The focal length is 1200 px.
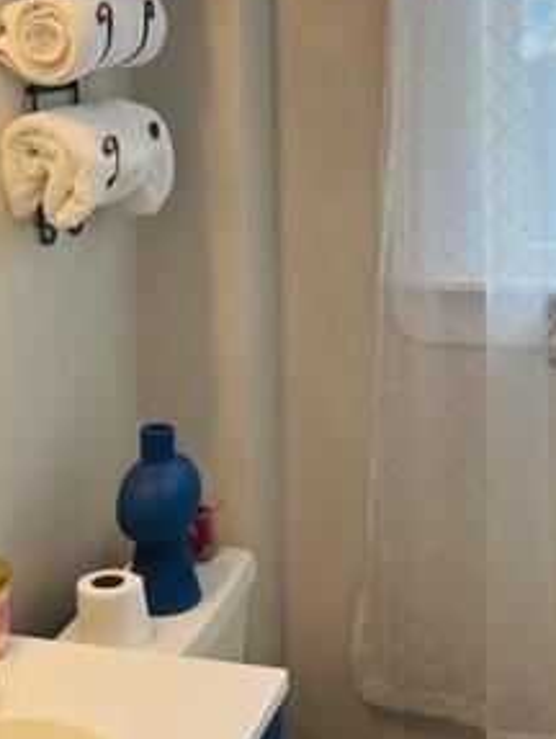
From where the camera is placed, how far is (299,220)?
217 cm

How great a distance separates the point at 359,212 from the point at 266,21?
1.23ft

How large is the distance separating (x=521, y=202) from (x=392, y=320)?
0.31 metres

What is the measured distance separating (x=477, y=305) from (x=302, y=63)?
1.74ft

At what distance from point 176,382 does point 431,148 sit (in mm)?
591

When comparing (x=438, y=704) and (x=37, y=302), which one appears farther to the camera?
(x=438, y=704)

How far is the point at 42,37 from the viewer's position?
4.99 feet

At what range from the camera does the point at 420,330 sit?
2.08m

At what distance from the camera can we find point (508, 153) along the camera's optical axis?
1.94 meters

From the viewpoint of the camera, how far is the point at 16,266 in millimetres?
1652

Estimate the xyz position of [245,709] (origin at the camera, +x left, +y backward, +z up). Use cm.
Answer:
(3, -130, -35)

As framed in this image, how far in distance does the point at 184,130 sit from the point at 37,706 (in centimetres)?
100

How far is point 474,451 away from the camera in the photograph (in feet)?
6.97

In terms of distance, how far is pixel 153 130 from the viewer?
1.79 meters

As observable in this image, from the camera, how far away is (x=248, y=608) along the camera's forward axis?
2122 millimetres

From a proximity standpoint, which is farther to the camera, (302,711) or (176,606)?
(302,711)

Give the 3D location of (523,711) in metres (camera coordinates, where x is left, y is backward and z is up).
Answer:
(-0.43, -2.15, -0.59)

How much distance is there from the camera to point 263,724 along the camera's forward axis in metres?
1.31

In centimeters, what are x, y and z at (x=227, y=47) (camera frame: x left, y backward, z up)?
(8, -192, 53)

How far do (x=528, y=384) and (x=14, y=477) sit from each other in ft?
2.84

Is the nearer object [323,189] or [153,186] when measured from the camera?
[153,186]
